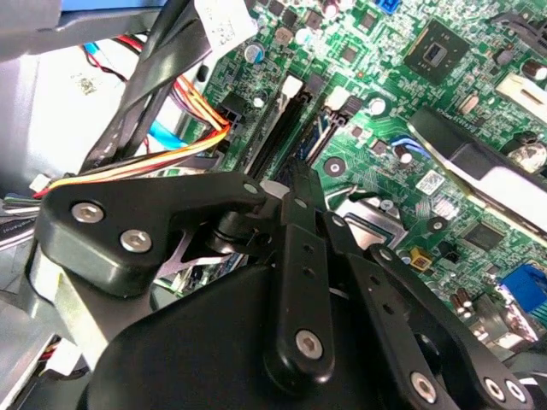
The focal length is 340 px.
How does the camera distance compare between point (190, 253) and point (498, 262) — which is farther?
point (498, 262)

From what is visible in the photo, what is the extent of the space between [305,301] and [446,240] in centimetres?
16.9

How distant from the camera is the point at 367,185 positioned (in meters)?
0.19

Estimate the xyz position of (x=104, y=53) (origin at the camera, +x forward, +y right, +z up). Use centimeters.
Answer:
(12.4, -6.2, 5.5)

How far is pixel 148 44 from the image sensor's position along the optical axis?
106 millimetres

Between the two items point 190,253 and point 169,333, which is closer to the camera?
point 169,333

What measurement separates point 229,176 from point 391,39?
10.1 cm

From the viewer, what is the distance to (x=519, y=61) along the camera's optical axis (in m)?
0.15

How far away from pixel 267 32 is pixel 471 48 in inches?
3.68

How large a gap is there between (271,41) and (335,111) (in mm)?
44

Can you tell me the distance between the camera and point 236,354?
64mm

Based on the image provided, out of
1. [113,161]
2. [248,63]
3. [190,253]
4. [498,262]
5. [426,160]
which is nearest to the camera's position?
[190,253]

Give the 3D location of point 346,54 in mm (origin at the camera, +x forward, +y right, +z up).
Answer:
(157, 35, 69)

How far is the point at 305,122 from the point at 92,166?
101 millimetres

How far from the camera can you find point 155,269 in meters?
0.07

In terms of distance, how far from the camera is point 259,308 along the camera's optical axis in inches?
3.05

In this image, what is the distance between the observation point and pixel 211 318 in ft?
0.23

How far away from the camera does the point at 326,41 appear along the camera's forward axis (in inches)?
6.09

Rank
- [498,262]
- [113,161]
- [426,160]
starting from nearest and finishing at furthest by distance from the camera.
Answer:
[113,161] → [426,160] → [498,262]

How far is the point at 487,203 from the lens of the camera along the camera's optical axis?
11.4cm

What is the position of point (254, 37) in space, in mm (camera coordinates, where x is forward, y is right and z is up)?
(155, -8, 76)

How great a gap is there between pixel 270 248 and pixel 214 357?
0.04 metres

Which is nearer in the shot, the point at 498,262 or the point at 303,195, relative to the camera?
the point at 303,195
